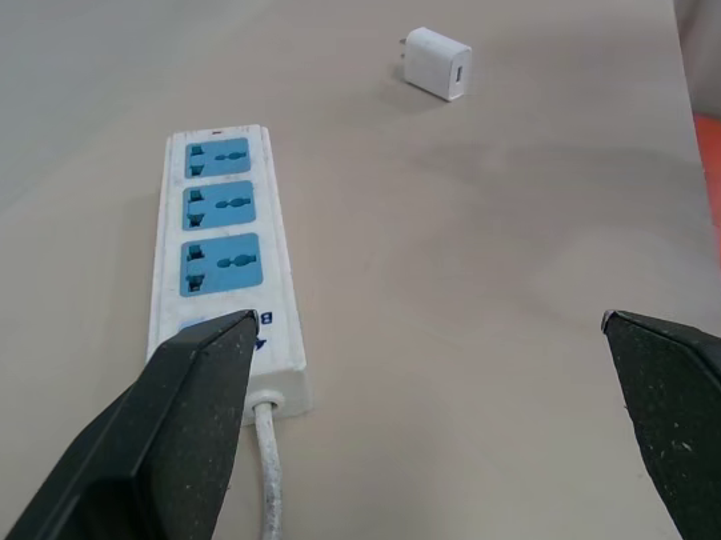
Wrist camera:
How about the white charger at pixel column 436, row 66, does it exceed 2 cm across? Yes or no?
=> yes
